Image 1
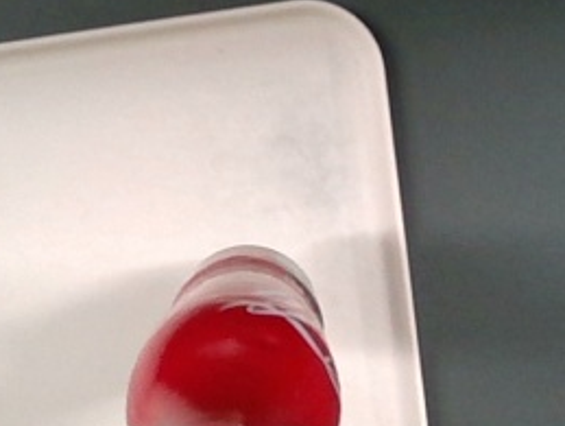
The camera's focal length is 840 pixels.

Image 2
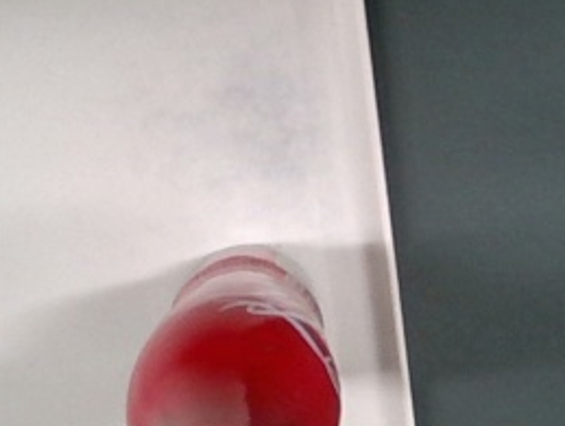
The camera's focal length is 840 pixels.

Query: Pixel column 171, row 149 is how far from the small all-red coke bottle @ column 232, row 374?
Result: 5.5 in.
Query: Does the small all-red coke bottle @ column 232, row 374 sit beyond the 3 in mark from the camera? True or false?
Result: True.
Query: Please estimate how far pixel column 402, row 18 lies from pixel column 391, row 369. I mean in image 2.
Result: 5.0 in.
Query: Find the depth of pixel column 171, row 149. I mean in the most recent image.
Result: 11.8 in.
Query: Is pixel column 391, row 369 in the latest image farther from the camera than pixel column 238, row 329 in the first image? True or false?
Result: True.
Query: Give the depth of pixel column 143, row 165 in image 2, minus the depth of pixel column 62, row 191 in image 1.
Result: -3.4 in.
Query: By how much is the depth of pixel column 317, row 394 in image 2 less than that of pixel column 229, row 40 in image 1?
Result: 7.6 in.
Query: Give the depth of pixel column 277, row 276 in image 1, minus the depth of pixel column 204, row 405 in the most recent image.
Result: 3.8 in.
